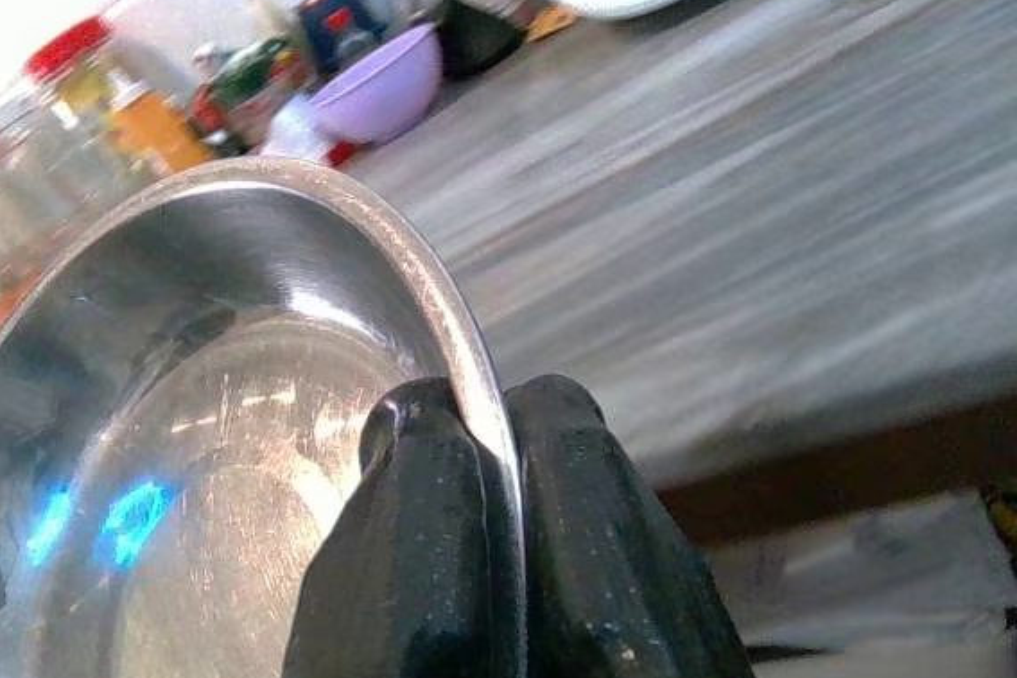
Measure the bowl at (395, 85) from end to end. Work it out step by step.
Real span ~ 13.3 cm
Endpoints: (327, 131), (440, 56)
Span in the image = sqrt((440 - 327)**2 + (131 - 56)**2) = 136 px
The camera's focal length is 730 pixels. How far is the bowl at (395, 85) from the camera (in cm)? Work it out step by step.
Depth = focal length * real span / span in the image = 730 * 13.3 / 136 = 71.4 cm
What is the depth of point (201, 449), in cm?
16.9
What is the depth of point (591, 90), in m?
0.515
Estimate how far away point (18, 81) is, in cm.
87.1
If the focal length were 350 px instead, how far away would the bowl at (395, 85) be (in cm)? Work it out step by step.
Depth = focal length * real span / span in the image = 350 * 13.3 / 136 = 34.2 cm
